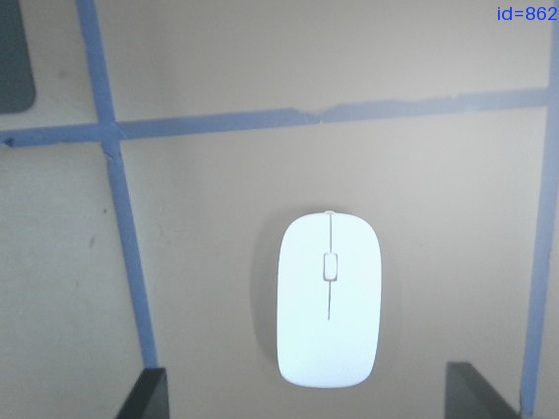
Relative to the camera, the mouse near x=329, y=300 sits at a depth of 254mm.
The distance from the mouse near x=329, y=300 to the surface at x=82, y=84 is 178mm.
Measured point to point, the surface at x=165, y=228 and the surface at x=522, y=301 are 217mm apart.
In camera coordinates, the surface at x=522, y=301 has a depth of 278mm.
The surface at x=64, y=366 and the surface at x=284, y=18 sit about 256mm from each other.
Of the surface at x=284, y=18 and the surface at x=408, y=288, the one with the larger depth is the surface at x=408, y=288.
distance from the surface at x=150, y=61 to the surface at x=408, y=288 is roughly 196mm
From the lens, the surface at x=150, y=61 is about 239mm away.
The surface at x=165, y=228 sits 268mm from the camera.
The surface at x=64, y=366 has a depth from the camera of 298mm.
